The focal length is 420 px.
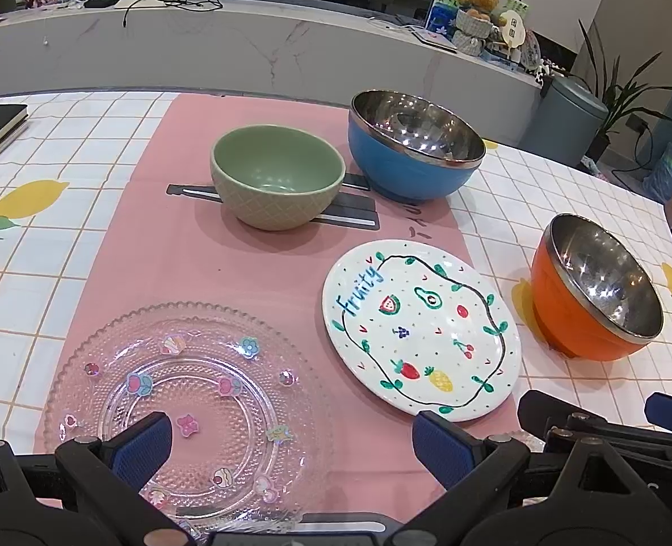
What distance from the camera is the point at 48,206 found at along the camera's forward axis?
0.967ft

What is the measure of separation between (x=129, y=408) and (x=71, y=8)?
1.602 metres

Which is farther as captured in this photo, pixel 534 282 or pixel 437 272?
pixel 437 272

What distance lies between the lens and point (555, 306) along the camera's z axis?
26.9 centimetres

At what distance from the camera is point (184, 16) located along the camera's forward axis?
3.782ft

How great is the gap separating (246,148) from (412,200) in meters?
0.163

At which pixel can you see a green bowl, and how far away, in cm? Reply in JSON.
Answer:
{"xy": [277, 176], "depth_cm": 34.8}

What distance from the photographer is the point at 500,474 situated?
0.078 m

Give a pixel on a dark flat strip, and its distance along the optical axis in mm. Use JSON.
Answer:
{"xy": [346, 213], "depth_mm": 365}

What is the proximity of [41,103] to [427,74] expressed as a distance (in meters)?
1.314

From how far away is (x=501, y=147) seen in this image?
0.568m

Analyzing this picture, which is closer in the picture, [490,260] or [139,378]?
[139,378]

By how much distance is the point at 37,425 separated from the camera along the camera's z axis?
18.2 centimetres

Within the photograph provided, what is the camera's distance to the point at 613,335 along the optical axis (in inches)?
9.55

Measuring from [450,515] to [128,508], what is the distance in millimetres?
58

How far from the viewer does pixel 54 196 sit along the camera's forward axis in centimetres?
30.4

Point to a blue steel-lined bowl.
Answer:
(414, 146)

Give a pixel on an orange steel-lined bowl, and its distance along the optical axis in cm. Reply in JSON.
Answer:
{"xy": [596, 289], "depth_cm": 30.8}

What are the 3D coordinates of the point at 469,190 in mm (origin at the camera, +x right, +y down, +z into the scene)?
(149, -93, 452)

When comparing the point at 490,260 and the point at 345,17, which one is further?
the point at 345,17

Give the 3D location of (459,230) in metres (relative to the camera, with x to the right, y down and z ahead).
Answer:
(0.118, -0.042, 0.393)
